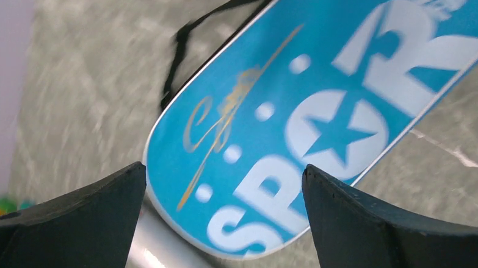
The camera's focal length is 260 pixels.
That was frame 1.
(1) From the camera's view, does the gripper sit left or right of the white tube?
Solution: Right
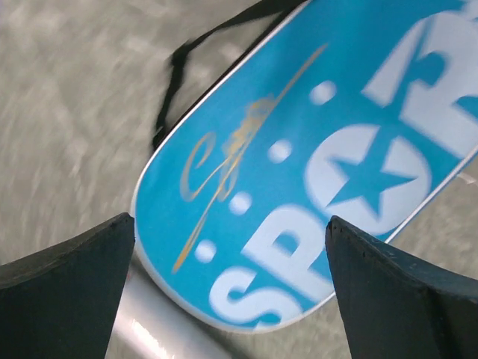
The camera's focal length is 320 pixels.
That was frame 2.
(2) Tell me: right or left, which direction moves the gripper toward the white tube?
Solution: Left
